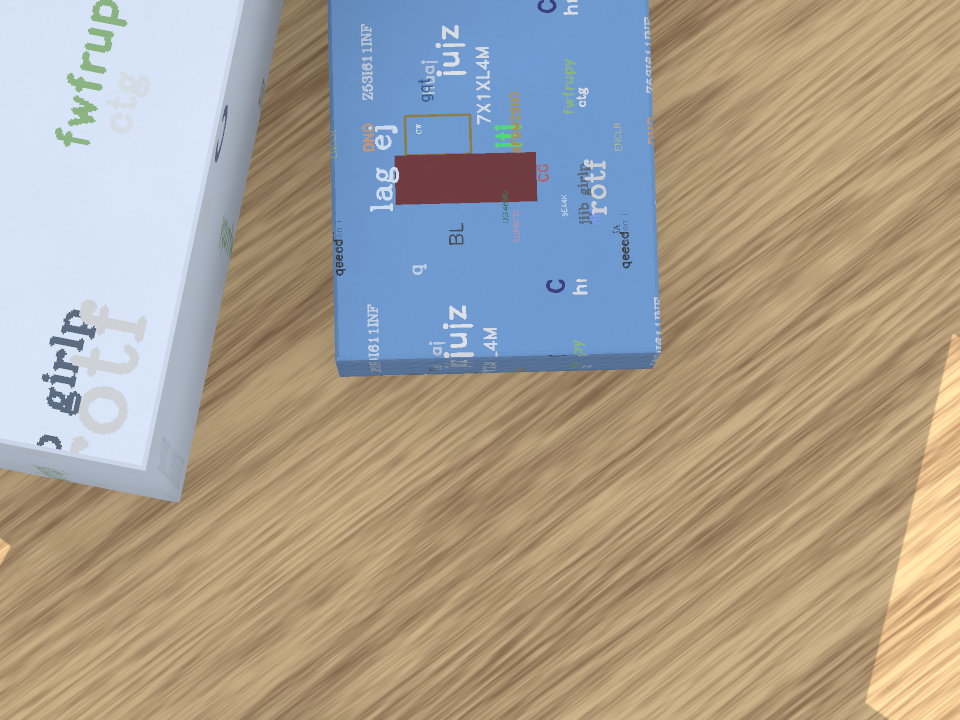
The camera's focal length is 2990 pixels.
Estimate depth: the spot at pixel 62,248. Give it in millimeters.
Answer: roughly 555 millimetres
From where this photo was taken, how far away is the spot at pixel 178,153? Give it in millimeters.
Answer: roughly 558 millimetres
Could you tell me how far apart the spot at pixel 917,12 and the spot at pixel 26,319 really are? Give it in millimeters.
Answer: roughly 207 millimetres
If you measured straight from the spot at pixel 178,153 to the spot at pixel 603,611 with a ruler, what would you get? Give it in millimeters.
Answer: roughly 136 millimetres
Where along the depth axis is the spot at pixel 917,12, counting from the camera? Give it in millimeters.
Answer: roughly 636 millimetres
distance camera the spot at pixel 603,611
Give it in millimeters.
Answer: roughly 618 millimetres
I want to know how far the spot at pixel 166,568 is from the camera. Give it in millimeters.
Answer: roughly 619 millimetres
